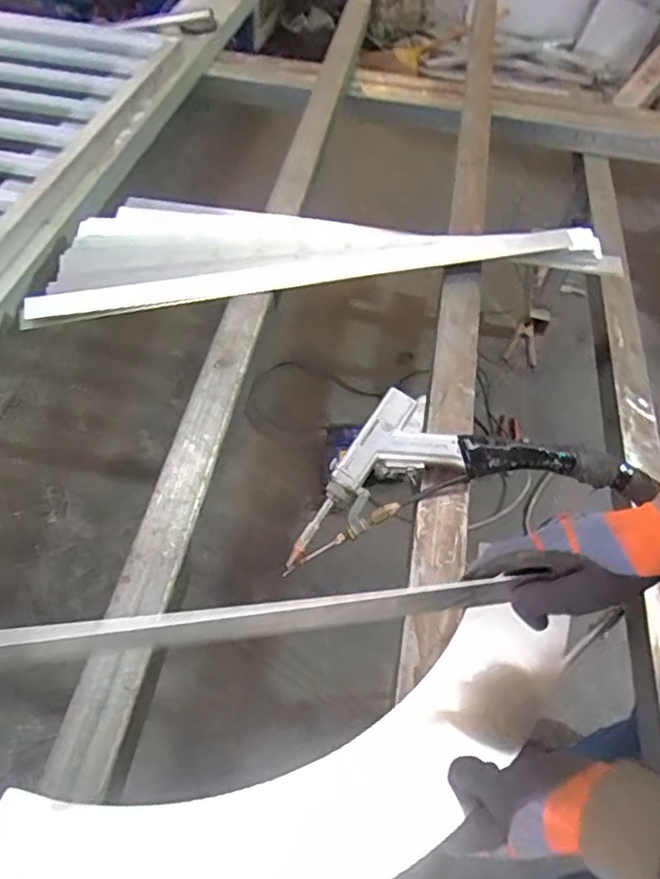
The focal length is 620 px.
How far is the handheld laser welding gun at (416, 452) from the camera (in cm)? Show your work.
Edges: (287, 559), (575, 455)
Real size ~ 36.7 cm
Size in pixels = sqrt((575 - 287)**2 + (559 - 455)**2) = 306 px
Depth = focal length * real size / size in pixels = 620 * 36.7 / 306 = 74.4 cm
